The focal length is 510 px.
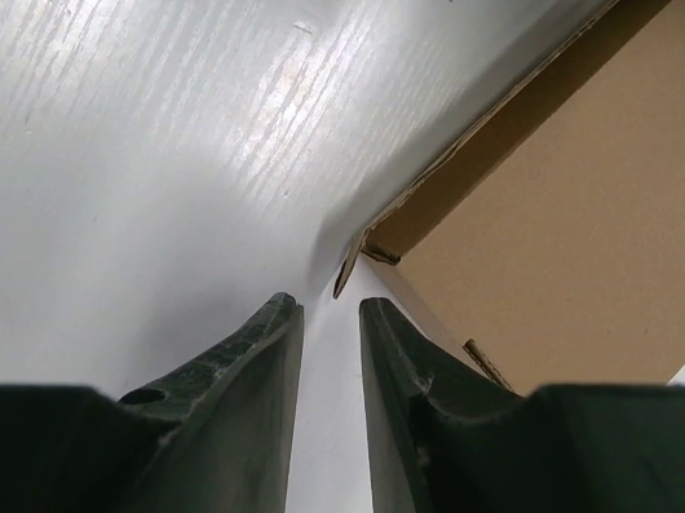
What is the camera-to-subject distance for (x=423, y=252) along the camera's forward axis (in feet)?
0.519

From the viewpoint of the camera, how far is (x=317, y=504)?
21.7 cm

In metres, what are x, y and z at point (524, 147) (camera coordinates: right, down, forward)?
(0.058, -0.034, 0.159)

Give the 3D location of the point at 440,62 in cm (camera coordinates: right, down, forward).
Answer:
(3.5, -6.9, 17.6)

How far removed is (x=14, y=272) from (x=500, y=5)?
7.36 inches

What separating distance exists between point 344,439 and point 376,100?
0.447 feet

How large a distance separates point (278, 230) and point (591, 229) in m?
0.109

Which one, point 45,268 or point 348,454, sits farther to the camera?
point 348,454

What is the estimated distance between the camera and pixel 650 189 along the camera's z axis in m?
0.179

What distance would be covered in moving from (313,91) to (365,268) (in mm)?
66

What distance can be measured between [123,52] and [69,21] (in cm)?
1.6

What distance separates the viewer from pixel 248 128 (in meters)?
0.161

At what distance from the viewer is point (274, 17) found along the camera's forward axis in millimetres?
155

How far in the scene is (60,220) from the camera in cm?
15.4

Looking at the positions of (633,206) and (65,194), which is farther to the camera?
(633,206)

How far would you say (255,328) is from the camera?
10.9cm

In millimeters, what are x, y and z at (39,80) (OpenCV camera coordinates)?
(-86, -50, 140)

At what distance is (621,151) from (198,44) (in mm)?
144

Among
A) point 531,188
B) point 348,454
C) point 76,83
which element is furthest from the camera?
point 348,454

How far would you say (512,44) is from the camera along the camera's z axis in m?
0.183

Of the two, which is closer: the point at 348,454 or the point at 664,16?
the point at 664,16

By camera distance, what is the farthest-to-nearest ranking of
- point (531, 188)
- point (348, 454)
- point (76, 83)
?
point (348, 454), point (531, 188), point (76, 83)

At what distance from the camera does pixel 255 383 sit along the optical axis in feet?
0.276
